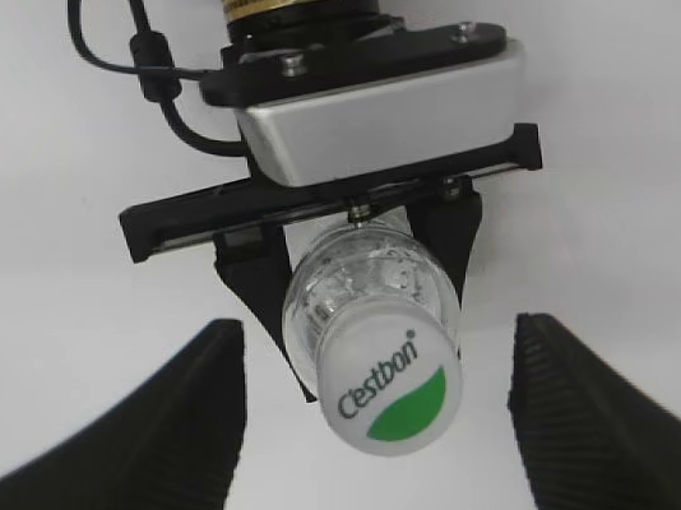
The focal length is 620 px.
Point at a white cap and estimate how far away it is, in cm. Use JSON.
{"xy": [390, 378], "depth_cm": 13.4}
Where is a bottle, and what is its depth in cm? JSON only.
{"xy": [370, 304], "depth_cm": 14.1}
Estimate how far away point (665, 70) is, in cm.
31.2
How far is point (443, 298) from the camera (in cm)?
19.9
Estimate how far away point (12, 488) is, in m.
0.07
